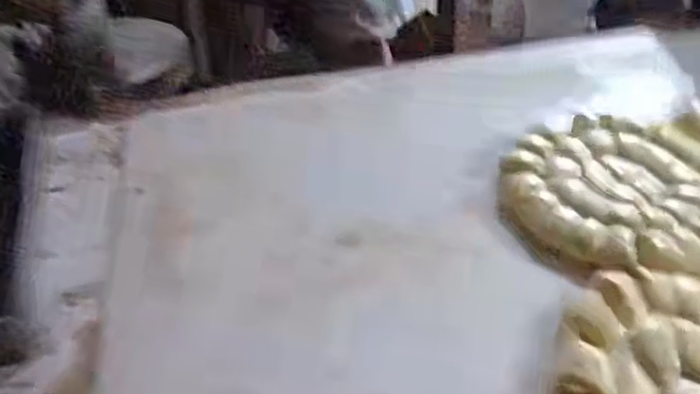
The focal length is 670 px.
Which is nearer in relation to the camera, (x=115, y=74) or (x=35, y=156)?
(x=35, y=156)

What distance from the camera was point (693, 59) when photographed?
1.469 metres

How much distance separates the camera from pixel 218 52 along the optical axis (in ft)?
5.771

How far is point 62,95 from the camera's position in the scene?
965 millimetres

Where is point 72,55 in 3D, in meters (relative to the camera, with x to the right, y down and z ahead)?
(-0.421, -0.214, 1.032)

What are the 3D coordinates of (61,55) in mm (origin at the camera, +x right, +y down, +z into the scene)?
(-432, -211, 1018)

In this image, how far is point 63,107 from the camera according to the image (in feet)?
3.088

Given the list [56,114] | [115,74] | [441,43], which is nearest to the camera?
[56,114]

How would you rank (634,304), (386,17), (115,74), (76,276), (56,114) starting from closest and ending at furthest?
(634,304) < (76,276) < (56,114) < (115,74) < (386,17)

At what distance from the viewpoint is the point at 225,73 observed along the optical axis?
1791 millimetres

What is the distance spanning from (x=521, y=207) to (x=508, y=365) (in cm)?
19.6

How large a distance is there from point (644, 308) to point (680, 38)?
1057 mm

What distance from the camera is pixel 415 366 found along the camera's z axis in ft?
2.068

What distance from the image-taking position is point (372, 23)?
244.8 centimetres

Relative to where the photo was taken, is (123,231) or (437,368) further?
(123,231)

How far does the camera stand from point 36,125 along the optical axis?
0.884 metres

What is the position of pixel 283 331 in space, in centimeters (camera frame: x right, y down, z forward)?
(-5.9, 12.1, 60.2)

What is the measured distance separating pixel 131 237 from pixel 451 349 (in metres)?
0.436

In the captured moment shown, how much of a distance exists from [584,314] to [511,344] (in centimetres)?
7.8

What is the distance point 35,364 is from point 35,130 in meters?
0.353

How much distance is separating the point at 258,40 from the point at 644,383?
4.688ft

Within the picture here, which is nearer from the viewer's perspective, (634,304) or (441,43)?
(634,304)

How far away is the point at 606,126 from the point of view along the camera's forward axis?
885 mm
